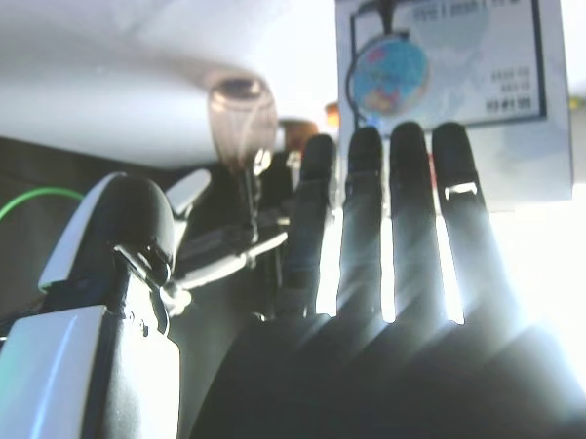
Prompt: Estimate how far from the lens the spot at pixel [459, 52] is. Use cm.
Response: 19.1 cm.

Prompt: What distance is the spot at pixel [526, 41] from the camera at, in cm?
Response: 17.6 cm.

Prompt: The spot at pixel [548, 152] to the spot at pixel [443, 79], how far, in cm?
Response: 8.0 cm.

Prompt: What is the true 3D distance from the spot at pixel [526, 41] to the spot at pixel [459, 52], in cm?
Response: 3.9 cm.

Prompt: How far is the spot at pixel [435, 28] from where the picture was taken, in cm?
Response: 19.6 cm.

